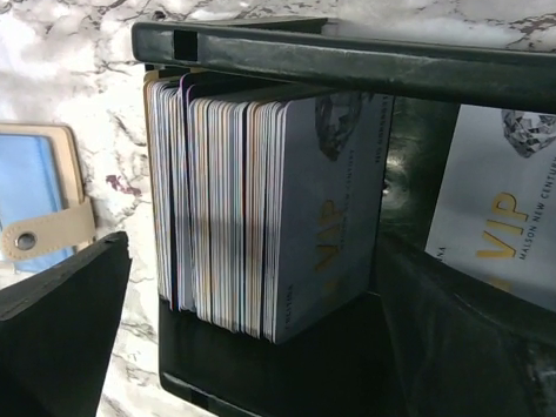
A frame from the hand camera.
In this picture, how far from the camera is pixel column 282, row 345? ~6.4 in
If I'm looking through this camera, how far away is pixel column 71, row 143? ~9.9 in
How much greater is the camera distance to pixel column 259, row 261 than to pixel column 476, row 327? ~2.8 in
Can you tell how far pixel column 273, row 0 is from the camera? ~6.8 in
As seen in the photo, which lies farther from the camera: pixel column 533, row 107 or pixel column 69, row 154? Pixel column 69, row 154
